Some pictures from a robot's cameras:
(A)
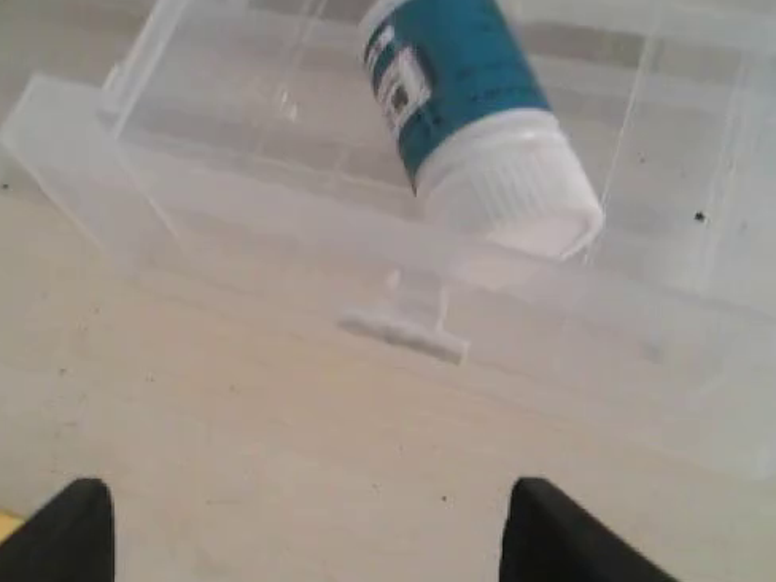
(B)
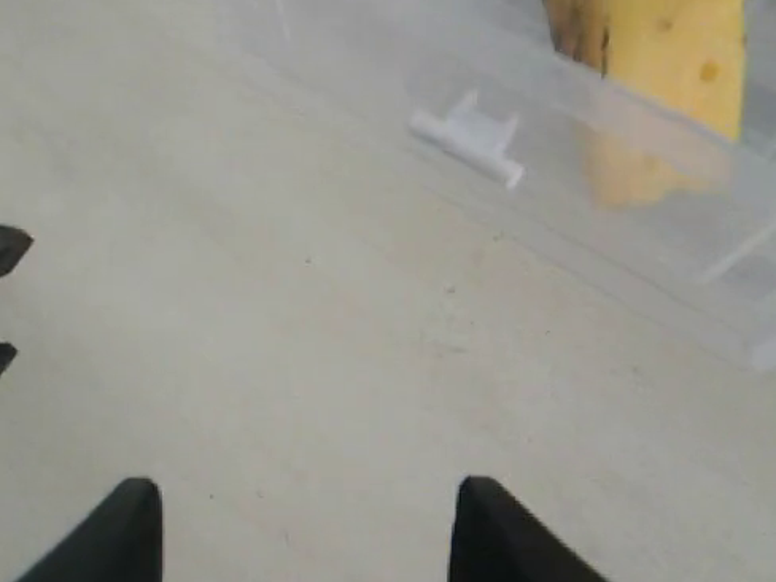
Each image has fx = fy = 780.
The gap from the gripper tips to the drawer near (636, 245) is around 30.3 cm.
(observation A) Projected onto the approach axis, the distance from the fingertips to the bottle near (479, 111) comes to 15.4 cm.
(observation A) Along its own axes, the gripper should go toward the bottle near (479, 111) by 5.4 cm to the right and 4.8 cm up.
